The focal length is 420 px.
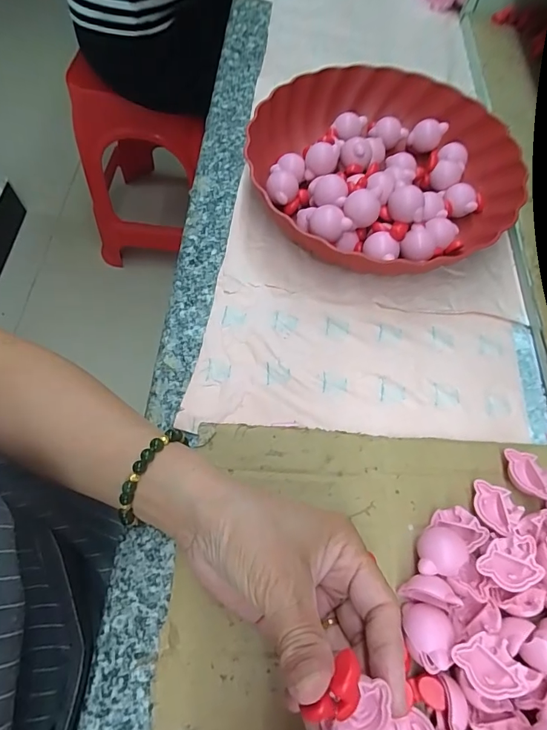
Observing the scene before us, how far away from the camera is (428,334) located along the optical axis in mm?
347

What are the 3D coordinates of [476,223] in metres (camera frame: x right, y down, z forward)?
(0.191, -0.133, 0.391)

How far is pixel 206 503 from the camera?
0.22m

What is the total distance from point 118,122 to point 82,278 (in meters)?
0.56

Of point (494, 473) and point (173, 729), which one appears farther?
point (494, 473)

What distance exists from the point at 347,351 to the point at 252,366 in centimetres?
7.8

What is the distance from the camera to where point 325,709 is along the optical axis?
0.553 ft

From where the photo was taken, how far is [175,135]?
96.3 cm

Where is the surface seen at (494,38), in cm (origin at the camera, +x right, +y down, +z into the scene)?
(28.7, -42.4, 54.0)

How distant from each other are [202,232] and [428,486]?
0.29 metres

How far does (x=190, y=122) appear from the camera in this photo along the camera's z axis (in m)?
0.95

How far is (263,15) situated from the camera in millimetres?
577

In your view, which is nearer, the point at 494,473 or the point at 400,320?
the point at 494,473

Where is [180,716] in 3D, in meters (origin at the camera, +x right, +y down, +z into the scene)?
(-0.051, 0.193, 0.228)

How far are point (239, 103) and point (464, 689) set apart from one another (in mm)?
556

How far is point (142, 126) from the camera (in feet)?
3.07

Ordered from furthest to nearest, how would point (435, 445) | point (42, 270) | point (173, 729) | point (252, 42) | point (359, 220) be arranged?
point (42, 270) > point (252, 42) > point (359, 220) > point (435, 445) > point (173, 729)

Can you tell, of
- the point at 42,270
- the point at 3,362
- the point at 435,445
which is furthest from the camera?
the point at 42,270

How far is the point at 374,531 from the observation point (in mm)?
272

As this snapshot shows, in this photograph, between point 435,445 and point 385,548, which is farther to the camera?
point 435,445

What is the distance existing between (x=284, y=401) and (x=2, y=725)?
225mm

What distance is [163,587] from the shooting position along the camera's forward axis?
0.844ft

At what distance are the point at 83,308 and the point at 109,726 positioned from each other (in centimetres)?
135.3
